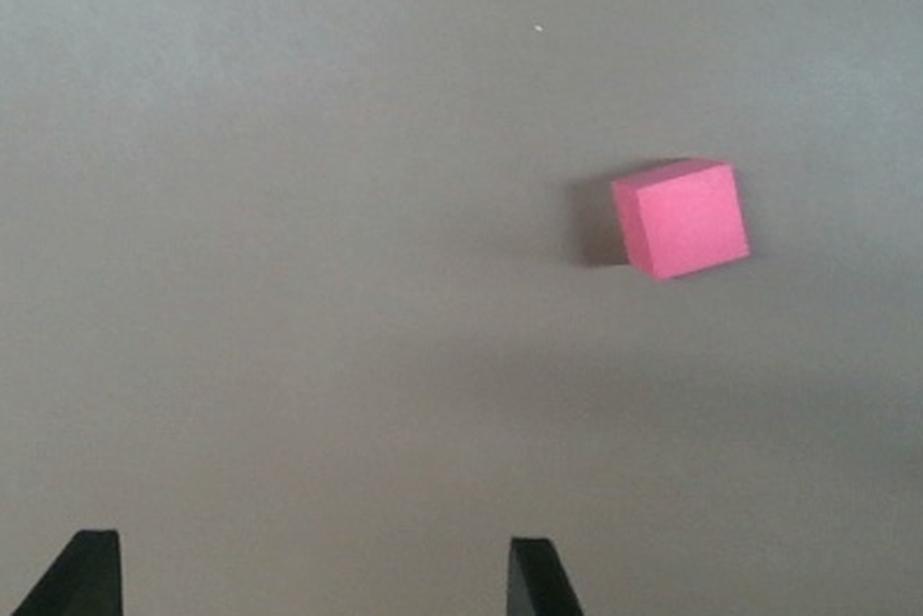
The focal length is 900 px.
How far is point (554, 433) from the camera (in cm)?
63.7
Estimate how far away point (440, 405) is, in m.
0.634
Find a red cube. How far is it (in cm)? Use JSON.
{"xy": [680, 215], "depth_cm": 54.9}
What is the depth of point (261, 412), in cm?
63.7
